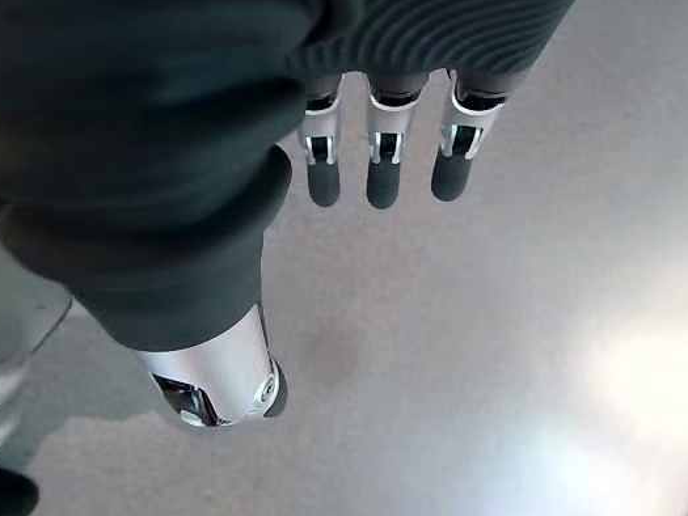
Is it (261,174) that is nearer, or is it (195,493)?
(261,174)

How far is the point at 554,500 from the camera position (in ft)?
2.10

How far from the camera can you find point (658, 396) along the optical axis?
0.68 m

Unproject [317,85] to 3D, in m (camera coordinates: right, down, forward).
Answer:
(-0.009, -0.055, 0.138)

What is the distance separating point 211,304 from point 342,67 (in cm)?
5.7

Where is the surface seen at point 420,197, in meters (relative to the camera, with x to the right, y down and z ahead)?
(0.099, -0.079, 0.549)

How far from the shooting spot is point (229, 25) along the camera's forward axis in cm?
5.6

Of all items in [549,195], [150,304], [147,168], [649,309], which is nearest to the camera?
[147,168]

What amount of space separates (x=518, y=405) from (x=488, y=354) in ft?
0.33

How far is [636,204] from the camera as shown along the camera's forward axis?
2.102ft

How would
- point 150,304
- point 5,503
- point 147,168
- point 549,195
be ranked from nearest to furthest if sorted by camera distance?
point 147,168
point 150,304
point 5,503
point 549,195

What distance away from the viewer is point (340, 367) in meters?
0.53

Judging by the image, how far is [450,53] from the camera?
0.09 meters

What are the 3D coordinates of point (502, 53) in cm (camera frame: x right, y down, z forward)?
(3.3, -4.3, 9.1)

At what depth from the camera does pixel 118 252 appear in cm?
7.1

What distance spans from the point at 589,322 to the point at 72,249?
70.8 centimetres

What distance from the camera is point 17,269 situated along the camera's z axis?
23.6 cm

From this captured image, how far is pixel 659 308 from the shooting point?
667 mm

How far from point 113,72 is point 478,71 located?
77mm

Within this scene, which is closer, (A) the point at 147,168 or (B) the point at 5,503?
(A) the point at 147,168

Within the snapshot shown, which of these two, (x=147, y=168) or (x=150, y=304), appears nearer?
(x=147, y=168)

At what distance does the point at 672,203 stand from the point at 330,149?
27.99 inches
